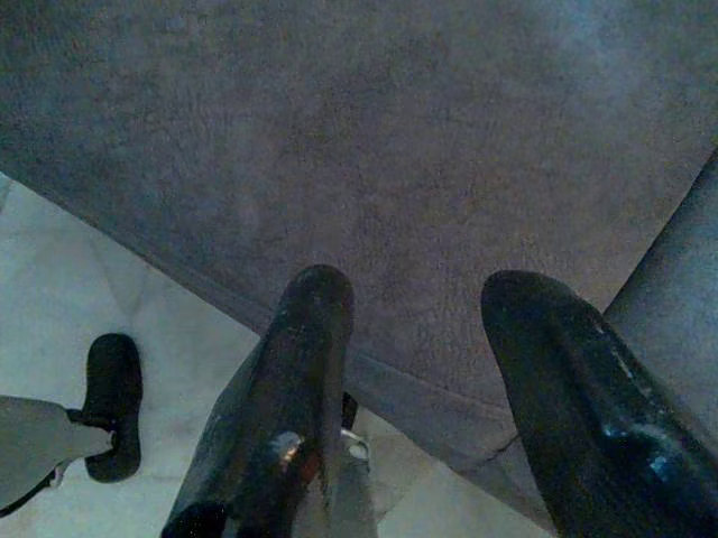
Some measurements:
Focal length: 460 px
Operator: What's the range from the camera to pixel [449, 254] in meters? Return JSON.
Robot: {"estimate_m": 0.204}
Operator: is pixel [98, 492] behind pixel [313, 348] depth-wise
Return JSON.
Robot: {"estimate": true}
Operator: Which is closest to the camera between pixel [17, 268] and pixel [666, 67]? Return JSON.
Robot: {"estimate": "pixel [666, 67]"}
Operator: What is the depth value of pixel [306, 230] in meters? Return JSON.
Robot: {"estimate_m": 0.208}
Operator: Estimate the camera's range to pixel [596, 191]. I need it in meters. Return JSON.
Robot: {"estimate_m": 0.203}
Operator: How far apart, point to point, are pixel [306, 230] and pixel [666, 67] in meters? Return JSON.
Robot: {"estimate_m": 0.181}
